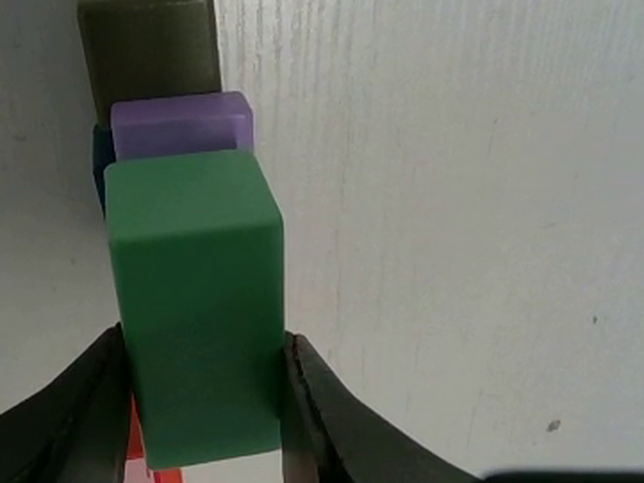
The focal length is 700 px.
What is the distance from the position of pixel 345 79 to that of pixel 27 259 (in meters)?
0.11

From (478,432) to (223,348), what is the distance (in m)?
0.19

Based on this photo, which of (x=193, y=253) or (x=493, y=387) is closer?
(x=193, y=253)

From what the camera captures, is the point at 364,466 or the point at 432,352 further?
the point at 432,352

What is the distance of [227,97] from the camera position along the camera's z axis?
0.15 meters

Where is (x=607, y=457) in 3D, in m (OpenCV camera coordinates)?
(0.126, 0.096, 0.322)

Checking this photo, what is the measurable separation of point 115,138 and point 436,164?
4.26 inches

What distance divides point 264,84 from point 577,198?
0.374 ft

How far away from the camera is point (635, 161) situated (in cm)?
23.9

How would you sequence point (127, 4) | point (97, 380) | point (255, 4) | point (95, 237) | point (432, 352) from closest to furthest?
point (97, 380) → point (127, 4) → point (255, 4) → point (95, 237) → point (432, 352)

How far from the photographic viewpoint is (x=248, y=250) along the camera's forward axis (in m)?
0.12

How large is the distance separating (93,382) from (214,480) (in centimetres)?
17.8

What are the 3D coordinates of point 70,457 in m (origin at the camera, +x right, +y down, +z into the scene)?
(-0.031, 0.027, 0.084)

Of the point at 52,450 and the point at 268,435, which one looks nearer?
the point at 52,450

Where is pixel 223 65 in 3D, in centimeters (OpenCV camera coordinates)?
(-2.6, -4.7, 18.6)

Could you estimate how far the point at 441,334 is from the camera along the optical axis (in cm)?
25.7

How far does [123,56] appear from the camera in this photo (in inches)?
5.85

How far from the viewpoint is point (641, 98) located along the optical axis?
8.92 inches

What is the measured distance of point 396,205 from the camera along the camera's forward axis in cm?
22.4

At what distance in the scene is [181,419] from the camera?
140mm

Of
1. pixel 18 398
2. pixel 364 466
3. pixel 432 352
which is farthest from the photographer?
pixel 432 352

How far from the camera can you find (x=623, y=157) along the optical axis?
23.7 cm

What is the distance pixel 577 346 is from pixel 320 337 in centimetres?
10.4
